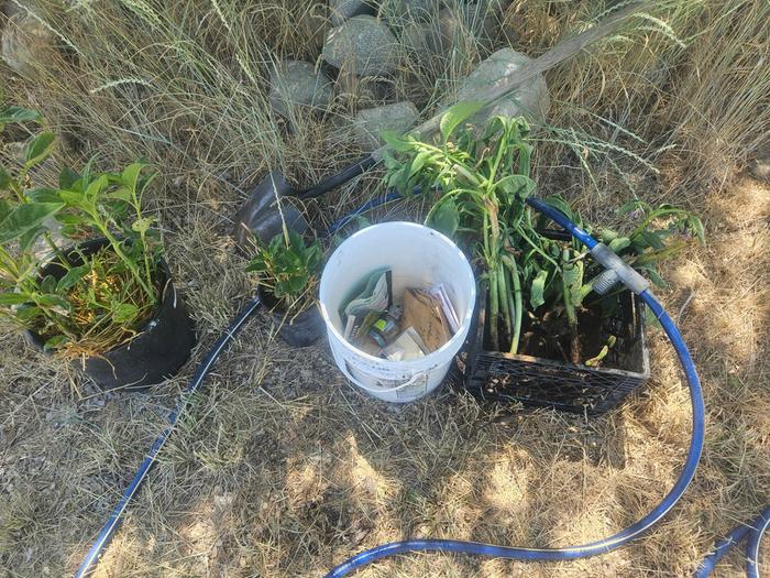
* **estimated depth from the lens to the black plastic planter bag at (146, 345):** 1.39 m
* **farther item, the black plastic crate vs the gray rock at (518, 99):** the gray rock
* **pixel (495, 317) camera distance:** 1.34 m
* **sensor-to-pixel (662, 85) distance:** 1.71 m
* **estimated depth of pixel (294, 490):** 1.39 m
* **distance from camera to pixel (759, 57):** 1.59 m
